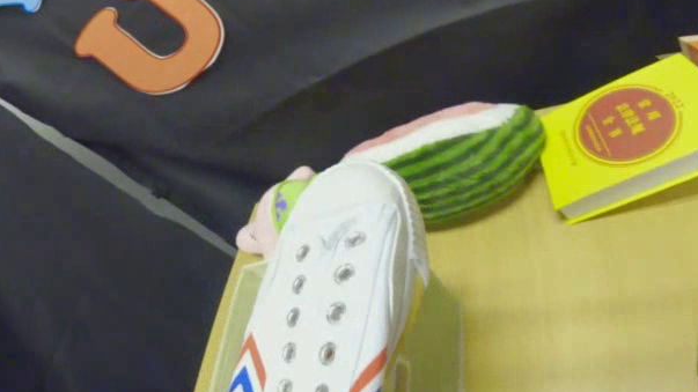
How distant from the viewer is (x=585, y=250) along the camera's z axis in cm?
34.8

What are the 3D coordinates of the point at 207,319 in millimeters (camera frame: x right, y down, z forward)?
(-423, 405, 990)

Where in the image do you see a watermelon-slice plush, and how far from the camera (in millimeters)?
(475, 155), 392 millimeters

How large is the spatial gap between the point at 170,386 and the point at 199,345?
0.174 m

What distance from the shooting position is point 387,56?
1.909 feet

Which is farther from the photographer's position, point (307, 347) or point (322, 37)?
point (322, 37)

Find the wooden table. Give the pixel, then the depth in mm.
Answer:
(586,338), 281 mm

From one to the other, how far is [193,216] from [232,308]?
74.8 cm

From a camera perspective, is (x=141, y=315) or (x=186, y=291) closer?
(x=141, y=315)

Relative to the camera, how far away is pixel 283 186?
0.572 meters

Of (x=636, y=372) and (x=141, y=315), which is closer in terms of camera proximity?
(x=636, y=372)

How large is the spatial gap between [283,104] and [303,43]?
0.502ft

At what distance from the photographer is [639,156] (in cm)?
30.0

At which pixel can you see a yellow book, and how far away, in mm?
(639, 134), 309 mm

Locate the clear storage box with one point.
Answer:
(440, 361)

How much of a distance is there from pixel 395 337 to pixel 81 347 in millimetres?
979

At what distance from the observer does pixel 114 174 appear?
34.44 inches

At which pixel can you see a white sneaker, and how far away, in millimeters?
[324, 316], 137 millimeters

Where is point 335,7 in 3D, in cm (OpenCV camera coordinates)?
(-2.0, -35.7, 52.7)

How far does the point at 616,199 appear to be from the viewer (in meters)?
0.330

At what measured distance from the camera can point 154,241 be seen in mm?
927

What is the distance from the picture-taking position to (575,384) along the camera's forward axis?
253 millimetres
